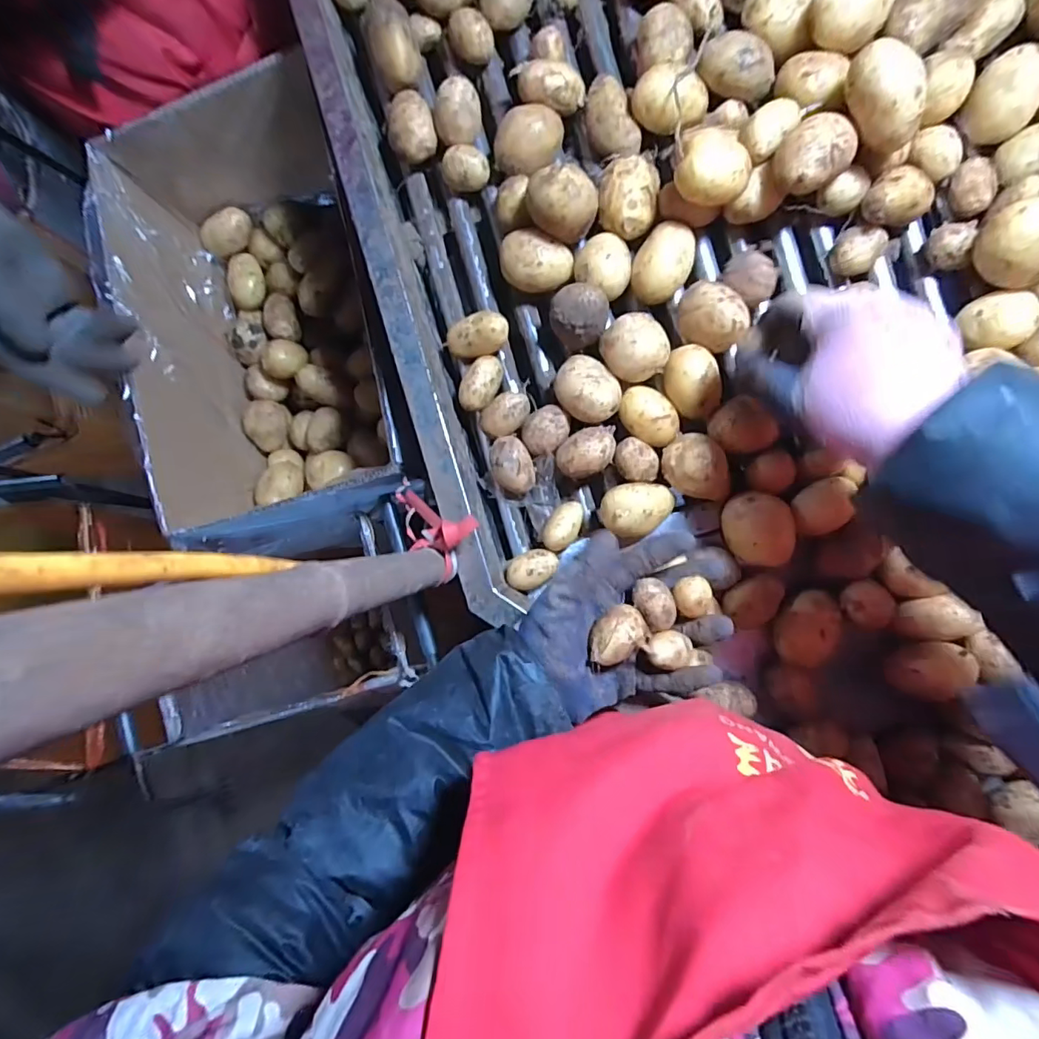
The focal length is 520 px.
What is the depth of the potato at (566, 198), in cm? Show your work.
Edges: (565, 161), (566, 245)
Physical span ~ 6.5 cm
Apparent span = sqrt((566 - 565)**2 + (245 - 161)**2) = 84 px
Distance from the camera = focal length * physical span / apparent span = 520 * 6.5 / 84 = 40.2 cm
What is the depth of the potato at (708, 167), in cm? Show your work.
Edges: (713, 126), (713, 208)
Physical span ~ 6.0 cm
Apparent span = 208 - 126 = 82 px
Distance from the camera = focal length * physical span / apparent span = 520 * 6.0 / 82 = 38.0 cm
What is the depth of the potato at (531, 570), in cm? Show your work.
Edges: (509, 586), (554, 553)
Physical span ~ 4.7 cm
Apparent span = sqrt((554 - 509)**2 + (586 - 553)**2) = 56 px
Distance from the camera = focal length * physical span / apparent span = 520 * 4.7 / 56 = 43.6 cm
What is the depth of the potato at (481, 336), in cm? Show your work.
Edges: (446, 336), (508, 336)
Physical span ~ 5.3 cm
Apparent span = 508 - 446 = 62 px
Distance from the camera = focal length * physical span / apparent span = 520 * 5.3 / 62 = 44.5 cm
